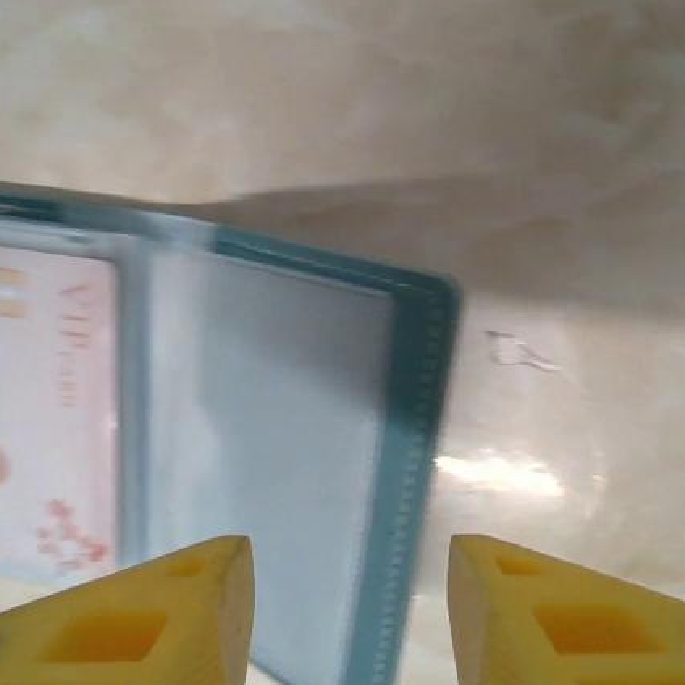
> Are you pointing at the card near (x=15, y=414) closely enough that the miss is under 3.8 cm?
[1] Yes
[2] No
2
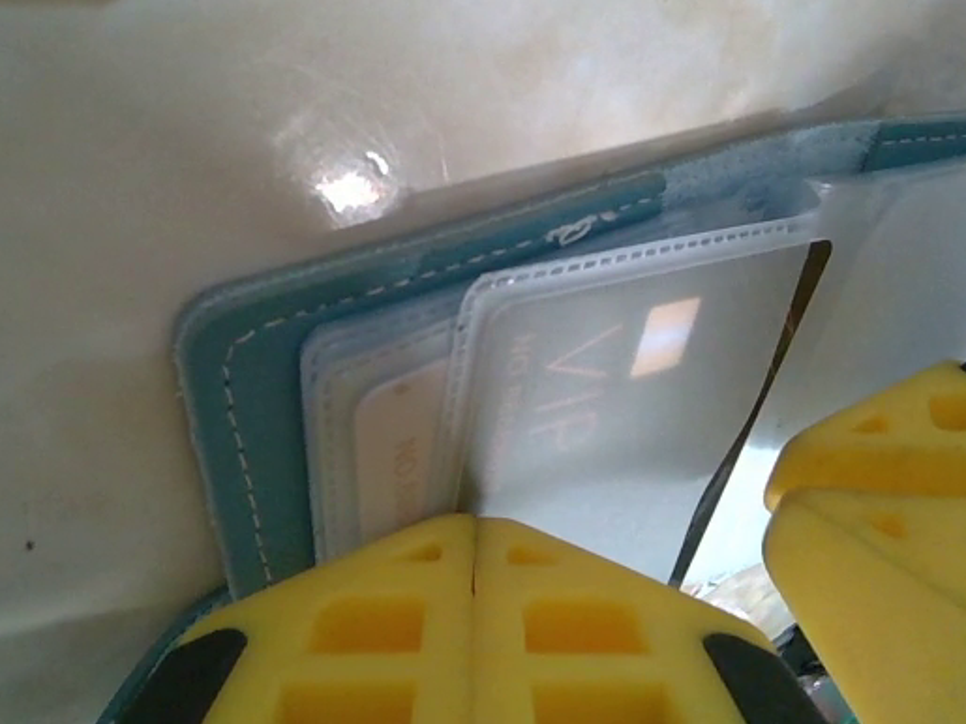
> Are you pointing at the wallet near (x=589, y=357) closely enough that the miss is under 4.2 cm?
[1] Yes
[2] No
1
